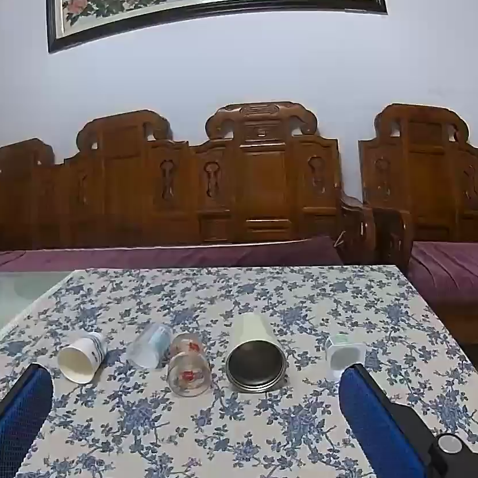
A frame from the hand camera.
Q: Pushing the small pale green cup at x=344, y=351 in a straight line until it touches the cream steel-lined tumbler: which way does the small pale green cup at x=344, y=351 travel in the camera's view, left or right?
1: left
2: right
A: 1
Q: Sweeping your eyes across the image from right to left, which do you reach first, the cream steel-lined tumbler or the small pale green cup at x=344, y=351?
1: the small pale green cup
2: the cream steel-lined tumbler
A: 1
